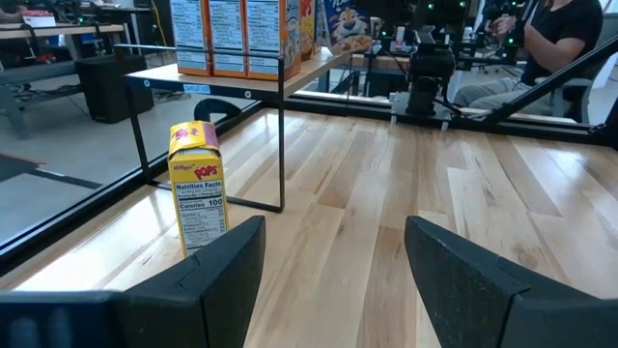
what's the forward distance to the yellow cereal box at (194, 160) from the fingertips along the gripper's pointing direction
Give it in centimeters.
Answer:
13.2cm
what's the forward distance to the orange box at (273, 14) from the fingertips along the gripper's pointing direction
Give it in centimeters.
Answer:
25.9cm
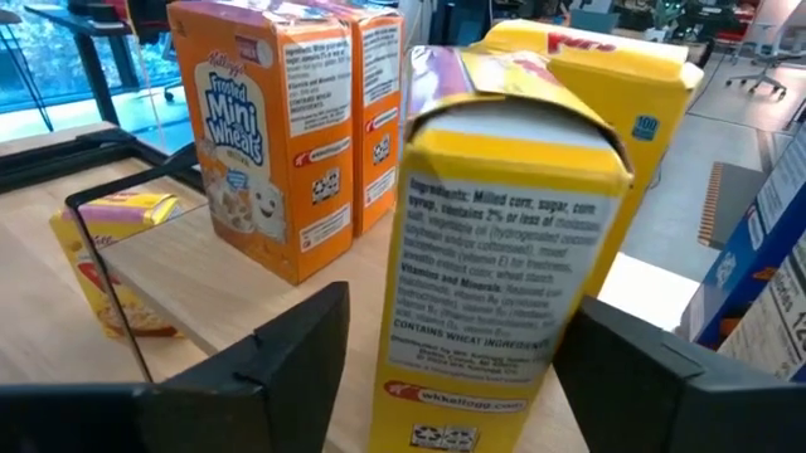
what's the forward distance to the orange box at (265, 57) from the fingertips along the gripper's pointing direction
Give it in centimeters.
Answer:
6.9cm
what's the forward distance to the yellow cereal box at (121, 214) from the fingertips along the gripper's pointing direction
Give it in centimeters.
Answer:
17.8cm
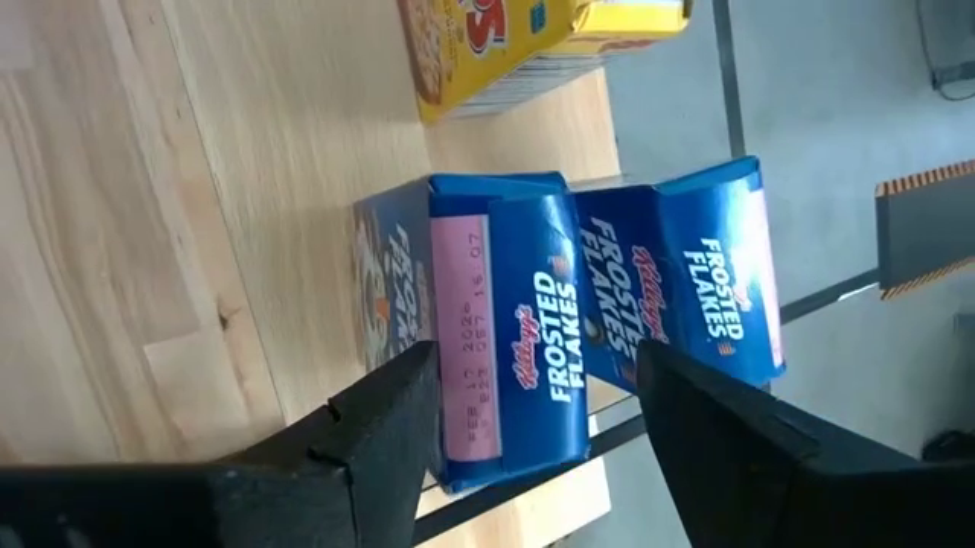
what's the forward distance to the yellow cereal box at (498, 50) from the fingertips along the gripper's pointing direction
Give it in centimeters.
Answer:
6.8cm
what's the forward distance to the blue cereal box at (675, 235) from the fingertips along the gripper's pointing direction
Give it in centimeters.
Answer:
3.4cm
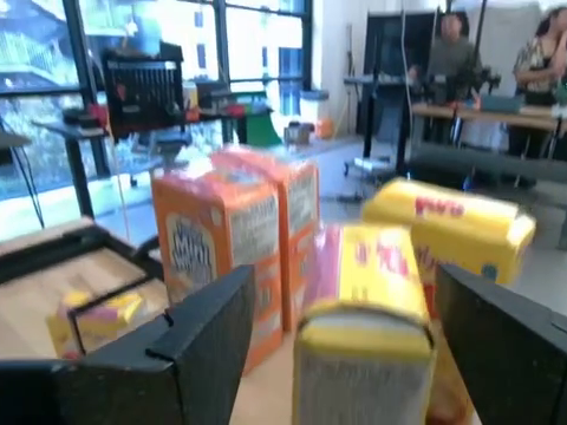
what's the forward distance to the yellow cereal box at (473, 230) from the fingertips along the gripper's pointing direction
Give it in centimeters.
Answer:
5.6cm
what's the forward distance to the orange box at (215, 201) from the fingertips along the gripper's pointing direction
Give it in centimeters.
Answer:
9.5cm
